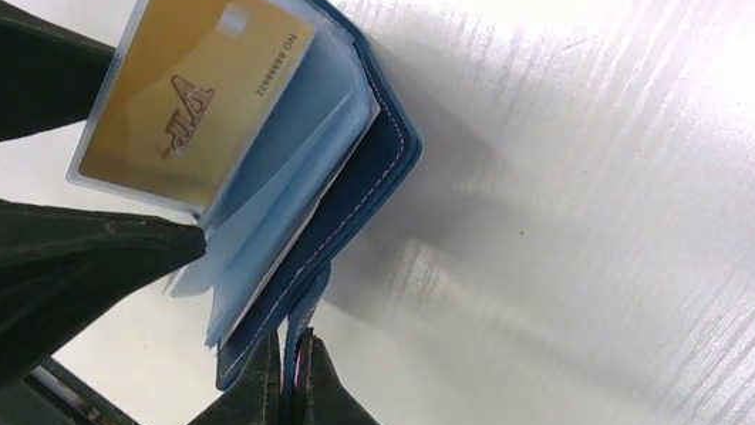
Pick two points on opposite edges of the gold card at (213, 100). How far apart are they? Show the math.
True span ≈ 4.6 cm
Opposite edges: (123, 61), (264, 122)
Apparent span = √((264 − 123)² + (122 − 61)²) = 154 px
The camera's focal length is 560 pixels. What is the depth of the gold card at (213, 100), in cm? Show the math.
Distance = focal length × true span ÷ apparent span = 560 × 4.6 ÷ 154 = 16.7 cm
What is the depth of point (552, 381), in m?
0.18
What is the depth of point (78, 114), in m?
0.19
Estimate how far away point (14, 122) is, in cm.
18.5
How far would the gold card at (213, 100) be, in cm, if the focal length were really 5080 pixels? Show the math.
Distance = focal length × true span ÷ apparent span = 5080 × 4.6 ÷ 154 = 151.7 cm
